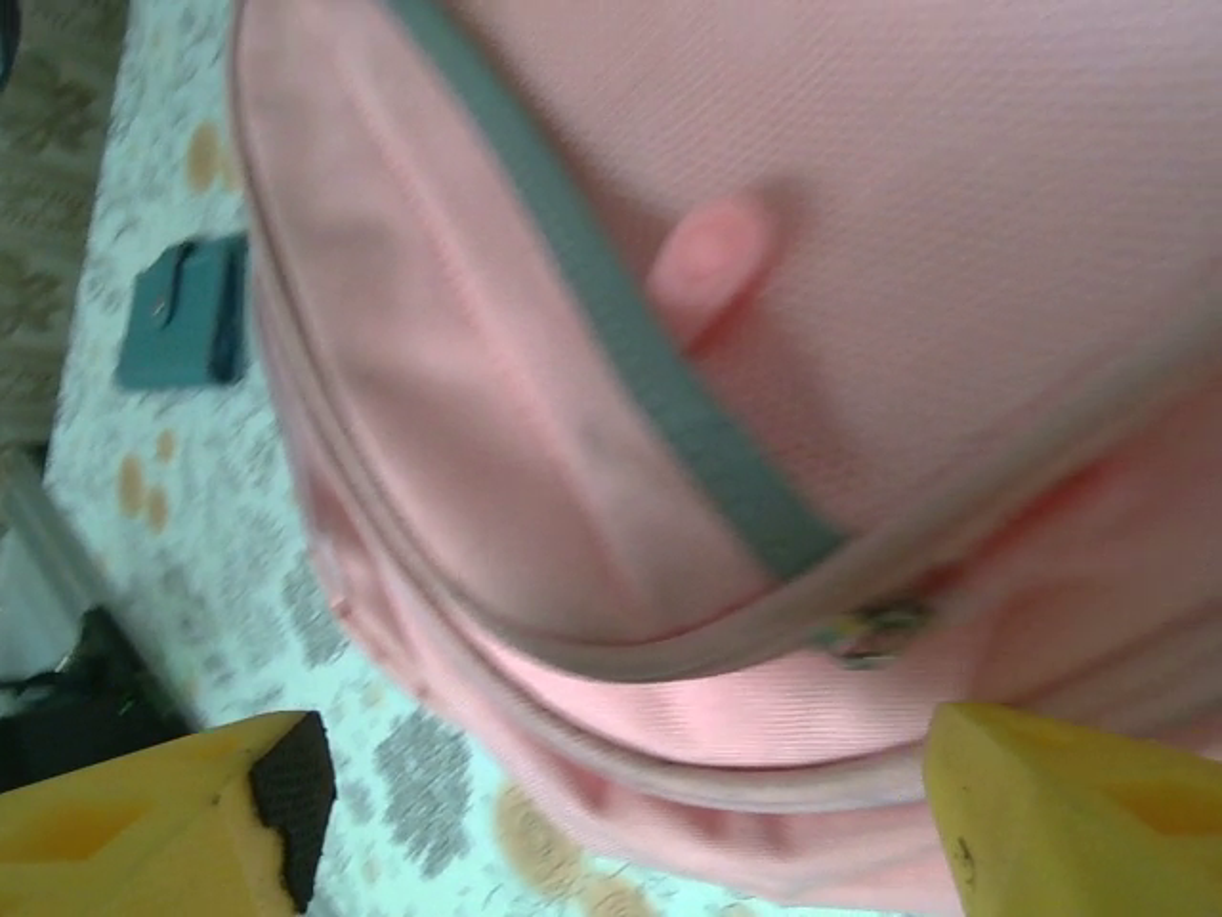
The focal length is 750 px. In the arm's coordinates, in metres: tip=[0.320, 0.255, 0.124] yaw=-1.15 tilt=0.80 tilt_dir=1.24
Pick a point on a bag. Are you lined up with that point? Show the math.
Bag: at (745, 362)
Going straight down, the gripper lands at: (718, 703)
Gap right in the image ~ 0.011 m
Gap up in the image ~ 0.049 m
Image right, in the arm's axes = (cos(yaw), sin(yaw)) = (cos(-1.15), sin(-1.15)) = (0.408, -0.913)
Image up, in the arm's axes = (-sin(yaw), cos(yaw)) = (0.913, 0.408)
Move = gap right * image right + gap up * image up = 0.011 * (0.408, -0.913) + 0.049 * (0.913, 0.408) = (0.049, 0.010) m
Goal = tip + move = (0.320, 0.255) + (0.049, 0.010) = (0.369, 0.265) m
Length of the move = sqrt(0.049**2 + 0.010**2) = 0.050 m
Lined up (within 0.02 m)? 0.050 >= 0.02, so no
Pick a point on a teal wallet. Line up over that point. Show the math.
Teal wallet: at (188, 300)
Going straight down, the gripper lands at: (718, 703)
Gap right in the image ~ -0.342 m
Gap up in the image ~ 0.141 m
Image right, in the arm's axes = (cos(yaw), sin(yaw)) = (cos(-1.15), sin(-1.15)) = (0.408, -0.913)
Image up, in the arm's axes = (-sin(yaw), cos(yaw)) = (0.913, 0.408)
Move = gap right * image right + gap up * image up = -0.342 * (0.408, -0.913) + 0.141 * (0.913, 0.408) = (-0.011, 0.370) m
Goal = tip + move = (0.320, 0.255) + (-0.011, 0.370) = (0.309, 0.625) m
Length of the move = sqrt((-0.011)**2 + 0.370**2) = 0.370 m
Already lined up (within 0.02 m)? 0.370 >= 0.02, so no
